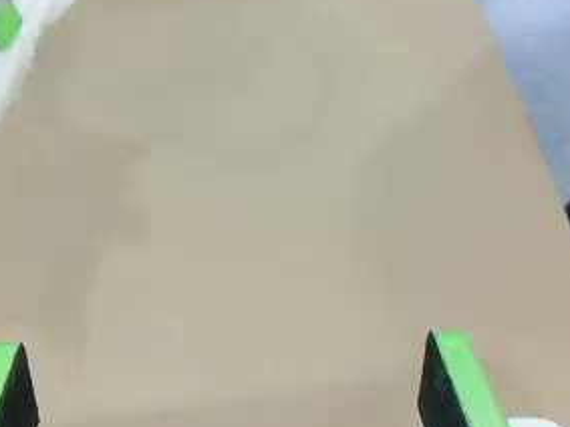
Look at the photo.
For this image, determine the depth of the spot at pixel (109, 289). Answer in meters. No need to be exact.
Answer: Around 0.52 meters.
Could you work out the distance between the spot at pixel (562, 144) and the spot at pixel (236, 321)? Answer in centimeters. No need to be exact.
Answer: It's about 135 centimeters.
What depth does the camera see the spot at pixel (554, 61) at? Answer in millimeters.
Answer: Approximately 1752 millimeters.
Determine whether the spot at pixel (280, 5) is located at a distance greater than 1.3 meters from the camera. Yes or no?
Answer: No.
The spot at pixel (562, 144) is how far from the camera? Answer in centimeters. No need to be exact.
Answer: I'd estimate 165 centimeters.
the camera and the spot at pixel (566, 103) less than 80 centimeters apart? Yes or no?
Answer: No.
